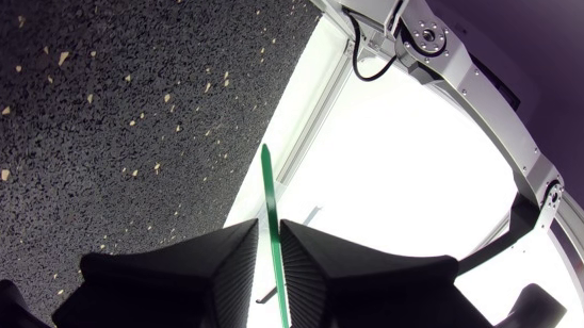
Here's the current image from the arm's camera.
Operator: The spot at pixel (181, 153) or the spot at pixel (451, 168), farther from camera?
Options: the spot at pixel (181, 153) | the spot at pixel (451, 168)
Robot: the spot at pixel (451, 168)
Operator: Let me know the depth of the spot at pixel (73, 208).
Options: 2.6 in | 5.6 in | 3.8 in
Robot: 3.8 in
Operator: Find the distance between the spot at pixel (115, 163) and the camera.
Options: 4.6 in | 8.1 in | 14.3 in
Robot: 4.6 in
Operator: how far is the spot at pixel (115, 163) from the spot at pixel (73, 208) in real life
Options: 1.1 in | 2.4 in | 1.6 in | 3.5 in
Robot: 1.6 in
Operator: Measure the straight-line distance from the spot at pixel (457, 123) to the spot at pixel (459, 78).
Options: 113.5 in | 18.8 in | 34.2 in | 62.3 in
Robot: 18.8 in
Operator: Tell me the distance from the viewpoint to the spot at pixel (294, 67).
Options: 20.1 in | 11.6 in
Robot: 11.6 in
